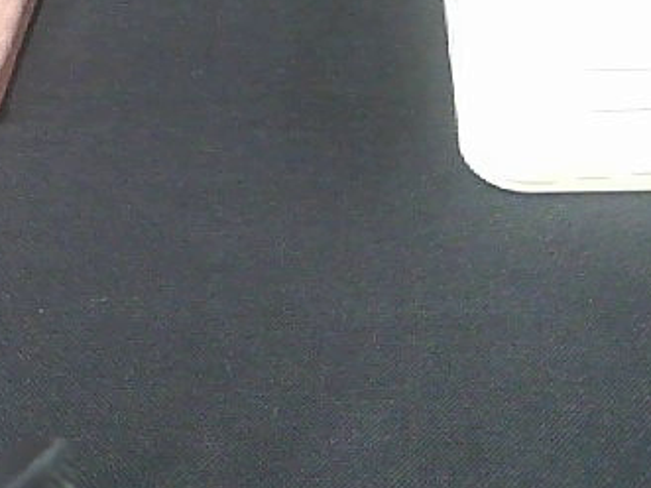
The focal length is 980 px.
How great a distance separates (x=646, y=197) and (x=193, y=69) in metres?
0.243

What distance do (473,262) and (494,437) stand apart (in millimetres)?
89

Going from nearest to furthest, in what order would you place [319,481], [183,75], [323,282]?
[319,481] → [323,282] → [183,75]

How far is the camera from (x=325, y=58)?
535 millimetres

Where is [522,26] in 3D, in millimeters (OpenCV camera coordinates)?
(76, -84, 379)

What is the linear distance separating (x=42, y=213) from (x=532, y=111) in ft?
0.753

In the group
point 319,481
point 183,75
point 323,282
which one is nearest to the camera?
point 319,481

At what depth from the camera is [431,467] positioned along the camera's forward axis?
1.227ft

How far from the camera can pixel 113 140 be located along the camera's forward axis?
0.496m

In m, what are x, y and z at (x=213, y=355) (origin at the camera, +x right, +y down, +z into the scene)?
(-0.046, 0.046, 0.411)

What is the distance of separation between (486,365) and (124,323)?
0.154 metres

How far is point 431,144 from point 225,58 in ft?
0.419

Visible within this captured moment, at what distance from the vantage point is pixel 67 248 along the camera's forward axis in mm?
451

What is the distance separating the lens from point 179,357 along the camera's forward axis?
1.346ft

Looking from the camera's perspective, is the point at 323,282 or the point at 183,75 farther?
the point at 183,75

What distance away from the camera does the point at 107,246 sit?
45.2cm

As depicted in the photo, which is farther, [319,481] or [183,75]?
[183,75]

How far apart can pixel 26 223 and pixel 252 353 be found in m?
0.131

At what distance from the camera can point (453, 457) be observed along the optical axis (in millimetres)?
376

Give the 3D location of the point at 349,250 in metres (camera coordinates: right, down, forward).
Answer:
(0.011, 0.003, 0.446)

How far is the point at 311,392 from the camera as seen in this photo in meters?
0.397

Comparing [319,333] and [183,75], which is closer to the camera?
[319,333]

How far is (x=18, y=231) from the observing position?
459mm
